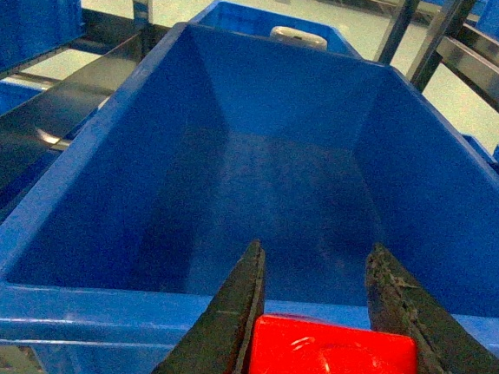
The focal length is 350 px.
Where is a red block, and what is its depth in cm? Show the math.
Pixel: (334, 348)
Edges: (252, 344), (416, 344)
Apparent size = 416 - 252 = 164 px
Actual size: about 3.3 cm
Depth = focal length * actual size / apparent size = 350 * 3.3 / 164 = 7.0 cm
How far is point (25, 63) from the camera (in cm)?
71.9
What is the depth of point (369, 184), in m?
0.571
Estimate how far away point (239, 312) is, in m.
0.069
